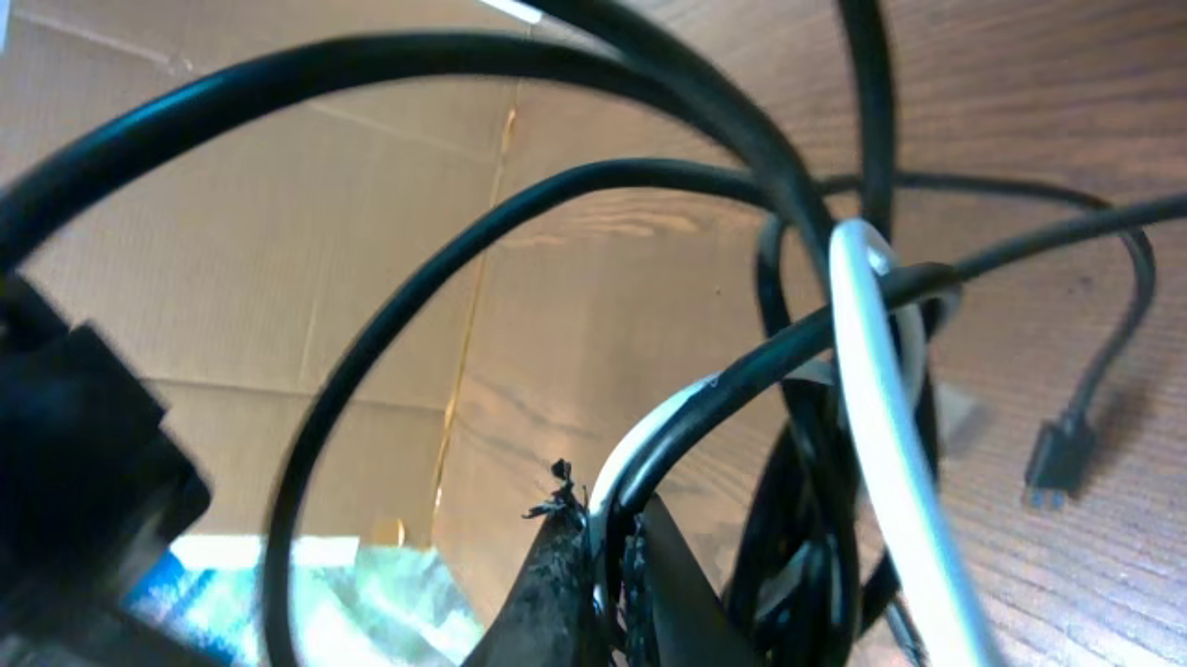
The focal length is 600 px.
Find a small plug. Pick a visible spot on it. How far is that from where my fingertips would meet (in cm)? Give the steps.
Where the fingertips would meet: pixel (586, 551), depth ≈ 9.5 cm
Small plug: pixel (1065, 445), depth ≈ 22.6 cm
Ahead = object depth − fingertip depth = 22.6 − 9.5 = 13.1 cm
Right of the fingertips ≈ 18.1 cm
Down from the fingertips ≈ 0.9 cm
Total distance = √(ahead² + right² + down²) = √(13.1² + 18.1² + 0.9²) = 22.4 cm
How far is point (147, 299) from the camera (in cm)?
71.9
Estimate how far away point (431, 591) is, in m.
0.92
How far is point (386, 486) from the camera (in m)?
0.88
